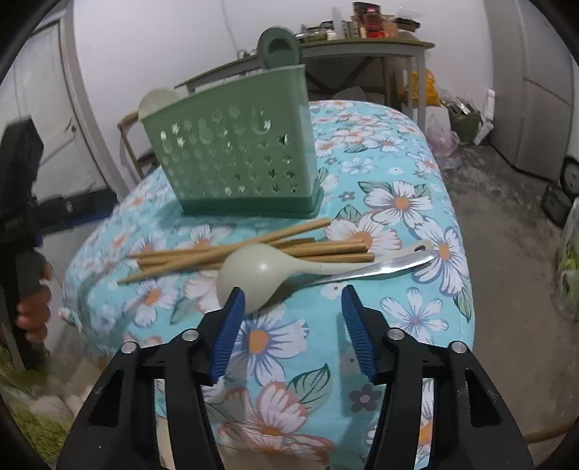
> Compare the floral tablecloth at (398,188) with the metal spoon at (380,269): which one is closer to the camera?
metal spoon
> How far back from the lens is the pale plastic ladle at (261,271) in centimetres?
14
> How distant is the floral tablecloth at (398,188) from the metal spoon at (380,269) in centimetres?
11
